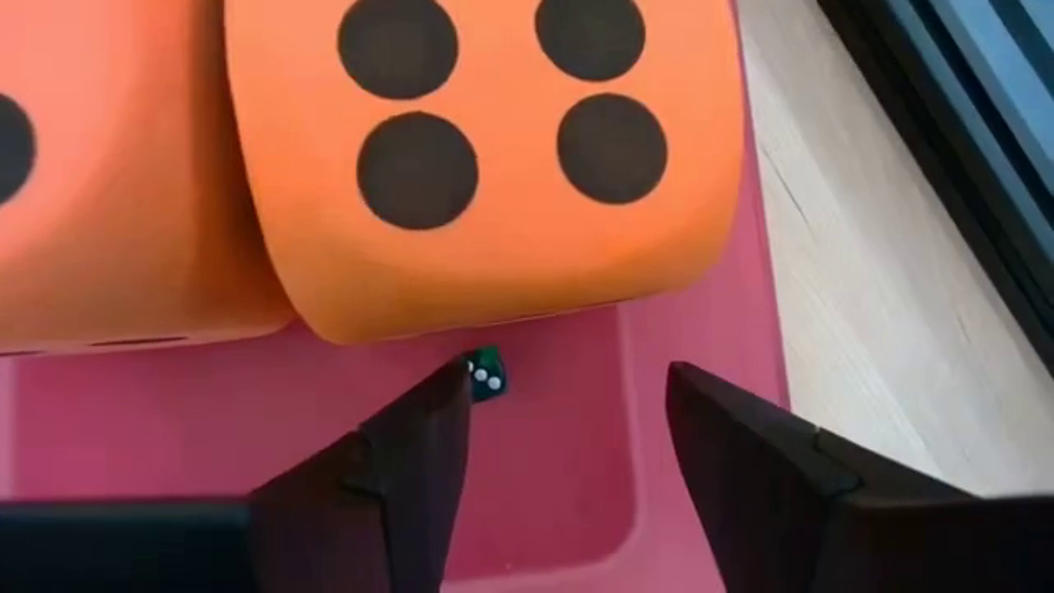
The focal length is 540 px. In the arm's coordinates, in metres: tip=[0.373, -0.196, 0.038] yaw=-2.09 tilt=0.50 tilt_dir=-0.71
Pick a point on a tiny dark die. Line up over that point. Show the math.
Tiny dark die: at (486, 379)
Where the gripper would land: (544, 379)
Error right in the image ≈ -0.016 m
Error up in the image ≈ 0.000 m
Image right, in the arm's axes = (cos(yaw), sin(yaw)) = (cos(-2.09), sin(-2.09)) = (-0.496, -0.868)
Image up, in the arm's axes = (-sin(yaw), cos(yaw)) = (0.868, -0.496)
Move = error right · image right + error up · image up = -0.016 · (-0.496, -0.868) + 0.000 · (0.868, -0.496) = (0.008, 0.014) m
Goal = tip + move = (0.373, -0.196) + (0.008, 0.014) = (0.381, -0.182) m
Length of the move = √(0.008² + 0.014²) = 0.016 m
Lined up before moving (within 0.02 m)? 0.016 < 0.02, so yes
